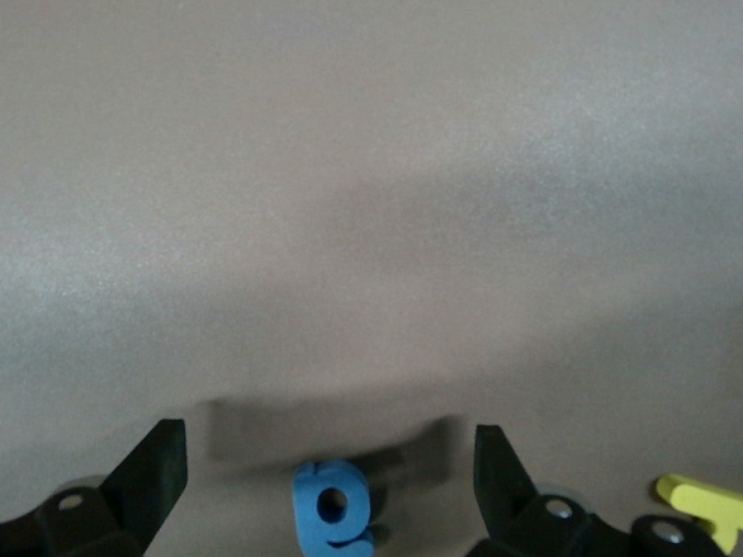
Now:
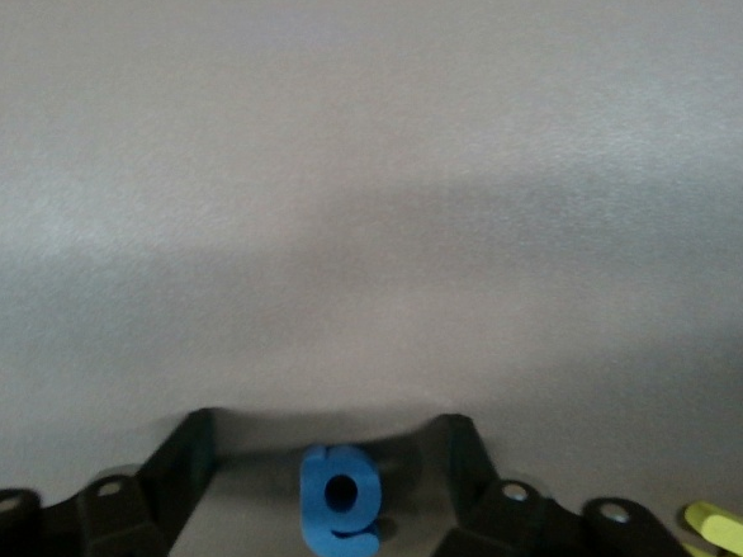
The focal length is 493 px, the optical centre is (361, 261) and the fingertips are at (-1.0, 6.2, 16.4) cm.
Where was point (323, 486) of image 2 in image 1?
[314, 499]
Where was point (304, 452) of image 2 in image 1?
[295, 468]
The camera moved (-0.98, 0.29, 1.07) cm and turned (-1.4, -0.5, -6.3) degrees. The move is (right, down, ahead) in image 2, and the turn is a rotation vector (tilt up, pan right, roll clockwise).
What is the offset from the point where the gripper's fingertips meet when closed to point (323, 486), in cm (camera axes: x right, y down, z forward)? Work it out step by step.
Same point in image 1: (314, 499)
Lens distortion: small
Without the rotation = (314, 499) rotated by (1.4, 0.5, 6.3) degrees = (294, 478)
Shift in x = 294 − 323 = -29 px
Pixels from centre = 294 − 361 = -67 px
Depth = (focal length × move right − pixels from centre × move ahead) / shift = (493 × (-0.98) − (-67) × 1.07) / (-29) = (-483.14 − (-71.69)) / (-29) = -411.45 / (-29) = 14.2 cm
Right of the camera = (x − centre x) × depth / focal length = (323 − 361) × 14.2 / 493 = -1.1 cm
Down from the camera = (y − centre y) × depth / focal length = (486 − 261) × 14.2 / 493 = 6.5 cm
Offset = (right, down, depth) − fingertips = (-1.1, 6.5, 14.2) − (-1.0, 6.2, 16.4) = (-0.1, 0.3, -2.2) cm
Between the fingers? yes
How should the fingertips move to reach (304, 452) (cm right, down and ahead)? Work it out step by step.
Same point in image 1: (295, 468)
Lens distortion: small
Without the rotation = (295, 468) rotated by (1.4, 0.5, 6.3) degrees = (279, 446)
Shift in x = 279 − 304 = -25 px
Pixels from centre = 279 − 361 = -82 px
Depth = (focal length × move right − pixels from centre × move ahead) / shift = (493 × (-0.98) − (-82) × 1.07) / (-25) = (-483.14 − (-87.74)) / (-25) = -395.4 / (-25) = 15.8 cm
Right of the camera = (x − centre x) × depth / focal length = (304 − 361) × 15.8 / 493 = -1.8 cm
Down from the camera = (y − centre y) × depth / focal length = (452 − 261) × 15.8 / 493 = 6.1 cm
Offset = (right, down, depth) − fingertips = (-1.8, 6.1, 15.8) − (-1.0, 6.2, 16.4) = (-0.8, -0.1, -0.6) cm
Between the fingers? yes
